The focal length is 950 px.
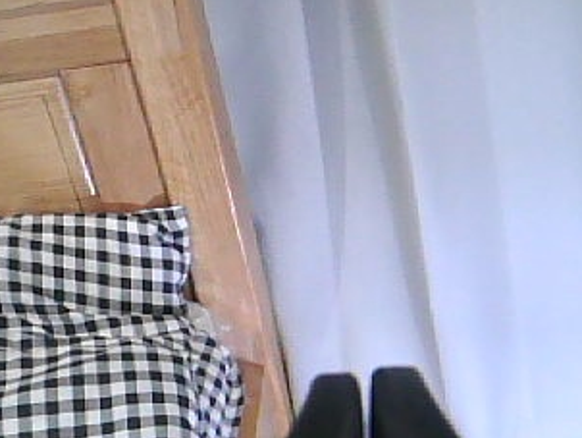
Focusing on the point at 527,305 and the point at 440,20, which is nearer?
the point at 440,20

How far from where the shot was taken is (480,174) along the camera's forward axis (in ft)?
3.179

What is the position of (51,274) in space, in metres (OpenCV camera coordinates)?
(-0.217, 0.051, 0.895)

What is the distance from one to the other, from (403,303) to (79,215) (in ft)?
1.145

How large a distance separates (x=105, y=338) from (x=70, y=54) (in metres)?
0.250

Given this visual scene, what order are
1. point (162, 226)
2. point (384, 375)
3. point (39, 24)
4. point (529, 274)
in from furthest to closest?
point (529, 274) → point (162, 226) → point (39, 24) → point (384, 375)

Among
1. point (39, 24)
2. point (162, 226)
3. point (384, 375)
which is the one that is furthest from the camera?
point (162, 226)

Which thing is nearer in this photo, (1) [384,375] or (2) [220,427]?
(1) [384,375]

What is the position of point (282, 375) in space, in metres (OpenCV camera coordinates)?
(-0.009, 0.170, 1.049)

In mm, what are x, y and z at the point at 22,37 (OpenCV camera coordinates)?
(-232, -158, 852)

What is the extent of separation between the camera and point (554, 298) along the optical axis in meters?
1.021

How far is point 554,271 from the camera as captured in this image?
3.311 ft

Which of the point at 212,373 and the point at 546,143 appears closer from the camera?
the point at 212,373

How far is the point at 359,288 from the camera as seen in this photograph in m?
1.038

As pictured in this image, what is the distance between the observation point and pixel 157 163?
0.904 m

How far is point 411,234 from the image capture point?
0.972m

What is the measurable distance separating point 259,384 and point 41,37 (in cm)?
39.5

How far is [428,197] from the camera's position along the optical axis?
94.5 centimetres

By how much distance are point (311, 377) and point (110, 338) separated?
0.296 m

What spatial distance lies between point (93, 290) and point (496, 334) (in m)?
0.428

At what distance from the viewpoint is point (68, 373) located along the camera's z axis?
789 mm

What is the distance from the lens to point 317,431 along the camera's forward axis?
0.327 feet

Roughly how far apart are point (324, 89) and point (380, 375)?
0.882 m
